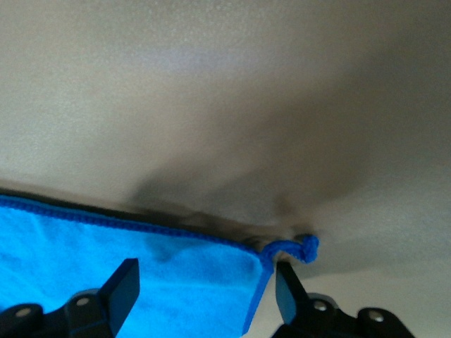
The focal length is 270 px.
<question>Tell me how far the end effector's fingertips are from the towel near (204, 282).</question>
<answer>1.3cm.</answer>
